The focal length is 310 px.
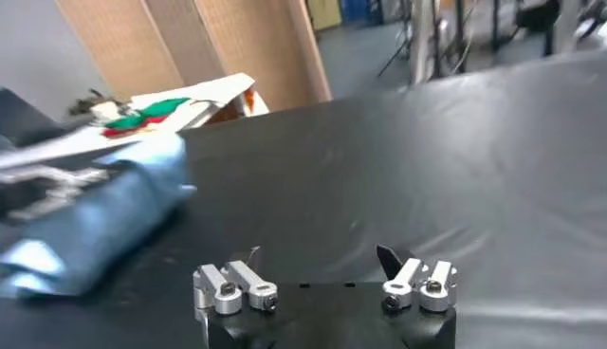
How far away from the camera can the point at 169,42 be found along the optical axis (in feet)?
6.810

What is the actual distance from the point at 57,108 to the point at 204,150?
12.035 feet

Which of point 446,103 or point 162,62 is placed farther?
point 162,62

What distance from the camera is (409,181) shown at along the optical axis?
0.369 m

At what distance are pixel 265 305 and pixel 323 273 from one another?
152mm

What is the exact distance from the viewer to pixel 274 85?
80.01 inches

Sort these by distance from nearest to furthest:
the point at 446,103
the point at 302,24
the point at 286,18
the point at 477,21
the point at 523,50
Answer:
the point at 446,103 < the point at 302,24 < the point at 286,18 < the point at 523,50 < the point at 477,21

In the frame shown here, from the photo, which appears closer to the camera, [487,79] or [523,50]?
[487,79]

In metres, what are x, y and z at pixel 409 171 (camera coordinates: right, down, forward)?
(0.129, -0.009, 0.385)

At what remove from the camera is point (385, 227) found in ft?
1.044

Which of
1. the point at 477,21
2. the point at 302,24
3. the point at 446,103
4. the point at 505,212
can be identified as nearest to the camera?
the point at 505,212

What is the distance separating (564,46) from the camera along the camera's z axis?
1.350 metres

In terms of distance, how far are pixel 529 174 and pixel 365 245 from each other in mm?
185

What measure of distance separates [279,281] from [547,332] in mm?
209

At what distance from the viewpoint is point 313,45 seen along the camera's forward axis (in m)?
1.476

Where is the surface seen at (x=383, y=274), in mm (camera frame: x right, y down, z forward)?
(69, 84, 271)

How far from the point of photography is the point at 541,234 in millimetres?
257

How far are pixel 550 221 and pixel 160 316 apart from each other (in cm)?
37.3

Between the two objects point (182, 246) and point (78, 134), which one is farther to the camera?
point (78, 134)

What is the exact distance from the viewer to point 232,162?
0.566 m

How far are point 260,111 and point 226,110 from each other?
0.509 feet

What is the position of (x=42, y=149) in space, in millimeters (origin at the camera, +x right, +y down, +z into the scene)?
(-1065, -117, 1250)

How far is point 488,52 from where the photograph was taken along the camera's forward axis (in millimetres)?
2912
